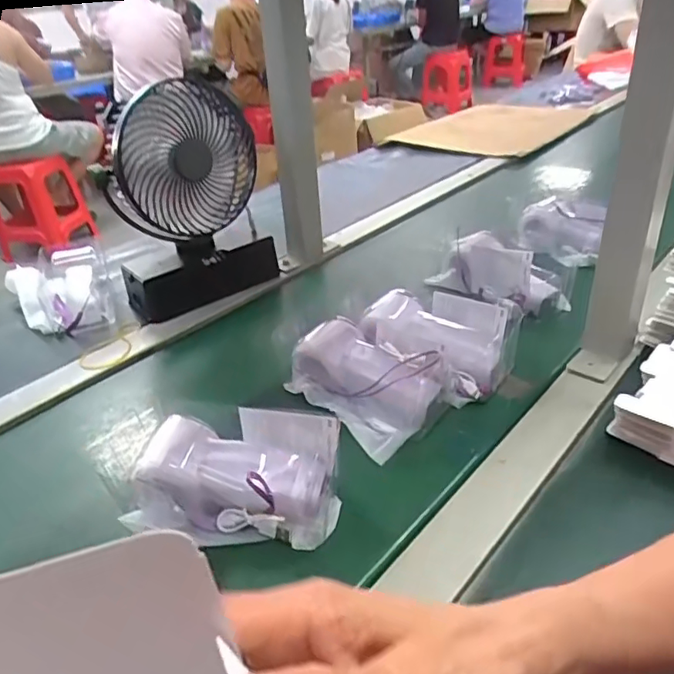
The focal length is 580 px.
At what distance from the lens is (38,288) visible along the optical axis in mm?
796

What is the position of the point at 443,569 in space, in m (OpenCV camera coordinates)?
(0.077, 0.168, 0.421)

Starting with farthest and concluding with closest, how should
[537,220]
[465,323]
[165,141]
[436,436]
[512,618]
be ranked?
[537,220] → [165,141] → [465,323] → [436,436] → [512,618]

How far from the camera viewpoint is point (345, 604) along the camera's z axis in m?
0.193

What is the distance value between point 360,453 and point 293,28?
52.6 cm

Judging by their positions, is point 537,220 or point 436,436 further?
point 537,220

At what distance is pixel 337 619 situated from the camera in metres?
0.187

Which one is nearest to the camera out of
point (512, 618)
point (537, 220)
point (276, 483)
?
point (512, 618)

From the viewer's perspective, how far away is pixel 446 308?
2.033ft

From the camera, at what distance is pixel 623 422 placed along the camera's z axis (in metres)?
0.485

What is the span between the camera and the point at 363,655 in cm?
18.6

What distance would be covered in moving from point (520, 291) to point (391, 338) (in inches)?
8.41

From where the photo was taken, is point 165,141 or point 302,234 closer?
point 165,141

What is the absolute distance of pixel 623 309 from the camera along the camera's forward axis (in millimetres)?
873

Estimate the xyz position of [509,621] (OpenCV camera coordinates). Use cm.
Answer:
(6.3, 10.5, 21.4)

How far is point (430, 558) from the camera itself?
0.423 metres

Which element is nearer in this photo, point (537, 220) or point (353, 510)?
point (353, 510)

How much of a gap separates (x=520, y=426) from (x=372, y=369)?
0.476 feet

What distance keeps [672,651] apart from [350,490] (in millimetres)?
270

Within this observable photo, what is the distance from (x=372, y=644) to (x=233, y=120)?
69.9cm

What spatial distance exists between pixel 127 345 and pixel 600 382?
1.723 feet

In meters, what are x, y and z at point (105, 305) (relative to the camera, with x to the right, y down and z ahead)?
(-0.313, -0.042, 0.789)

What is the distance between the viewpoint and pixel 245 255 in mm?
788
